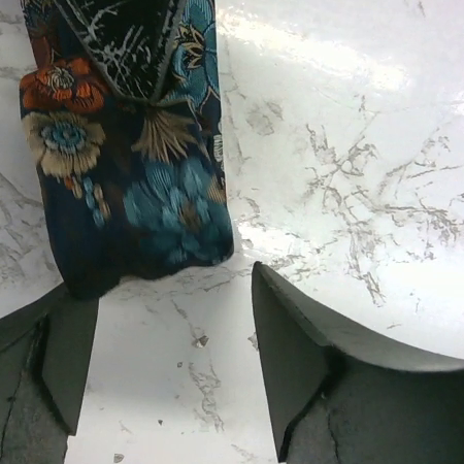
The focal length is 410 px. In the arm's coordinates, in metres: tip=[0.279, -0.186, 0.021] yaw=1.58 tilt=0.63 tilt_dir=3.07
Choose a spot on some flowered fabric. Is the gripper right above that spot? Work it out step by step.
Flowered fabric: at (130, 168)
Going straight down, the gripper lands at: (173, 262)
Offset right in the image ≈ -0.013 m
Offset up in the image ≈ 0.043 m
Image right, in the arm's axes = (cos(yaw), sin(yaw)) = (cos(1.58), sin(1.58)) = (-0.009, 1.000)
Image up, in the arm's axes = (-sin(yaw), cos(yaw)) = (-1.000, -0.009)
Move = offset right * image right + offset up * image up = -0.013 * (-0.009, 1.000) + 0.043 * (-1.000, -0.009) = (-0.043, -0.013) m
Goal = tip + move = (0.279, -0.186) + (-0.043, -0.013) = (0.236, -0.199) m
Distance to move = sqrt((-0.043)^2 + (-0.013)^2) = 0.045 m
Lined up (within 0.02 m)? 0.045 >= 0.02, so no
